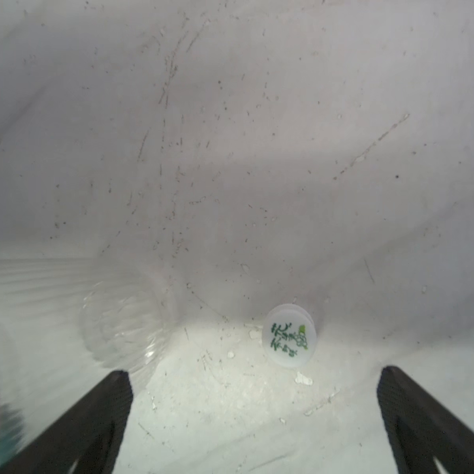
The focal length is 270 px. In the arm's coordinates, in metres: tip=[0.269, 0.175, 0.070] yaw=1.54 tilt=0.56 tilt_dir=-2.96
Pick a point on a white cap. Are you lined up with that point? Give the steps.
White cap: pixel (288, 333)
Going straight down, the gripper lands at: (266, 339)
Error right in the picture ≈ 0.013 m
Error up in the picture ≈ 0.004 m
Picture right, in the arm's axes = (cos(yaw), sin(yaw)) = (cos(1.54), sin(1.54)) = (0.031, 1.000)
Picture up, in the arm's axes = (-sin(yaw), cos(yaw)) = (-1.000, 0.031)
Move = error right * picture right + error up * picture up = 0.013 * (0.031, 1.000) + 0.004 * (-1.000, 0.031) = (-0.004, 0.013) m
Goal = tip + move = (0.269, 0.175) + (-0.004, 0.013) = (0.265, 0.188) m
Distance to move = sqrt((-0.004)^2 + 0.013^2) = 0.014 m
Lined up (within 0.02 m)? 0.014 < 0.02, so yes
